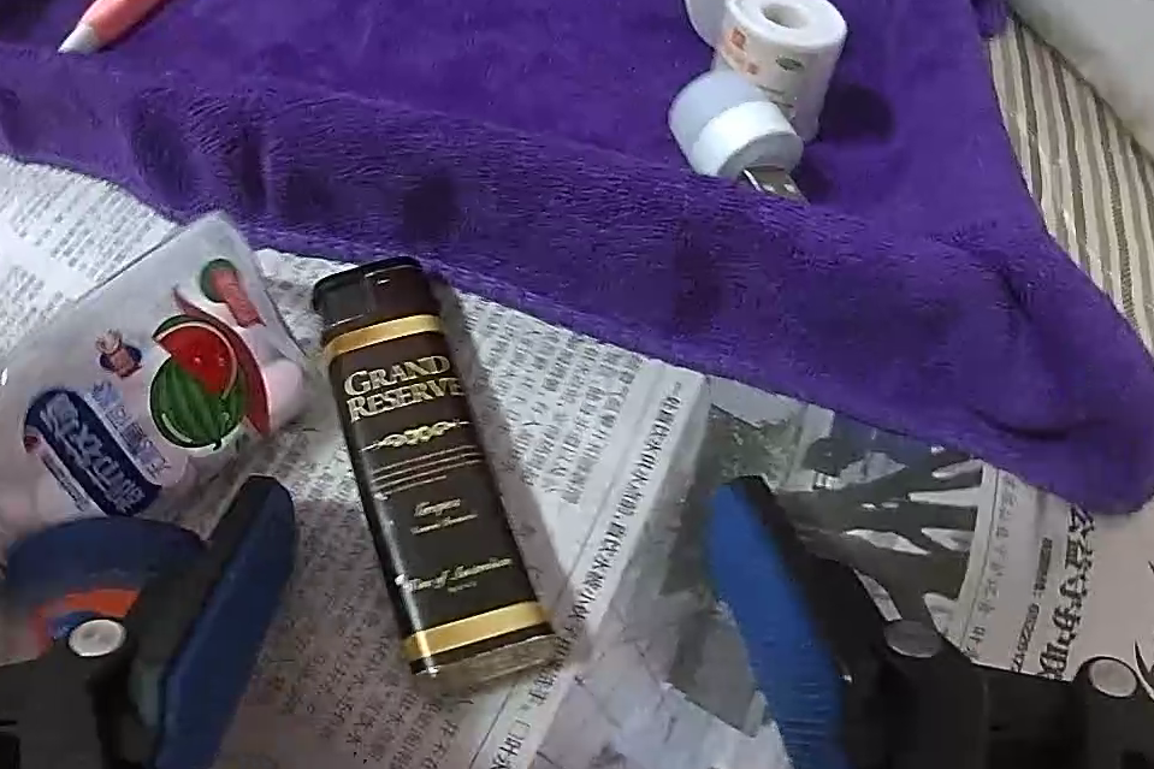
Does moving the candy jar at [105, 409] a short way to the right in the image take it farther from the dark lighter at [436, 481]?
Answer:
no
If we want the dark lighter at [436, 481] and the candy jar at [105, 409] less likely to touch, which way should the dark lighter at [436, 481] be nudged sideways in the picture, left or right?
Answer:
right
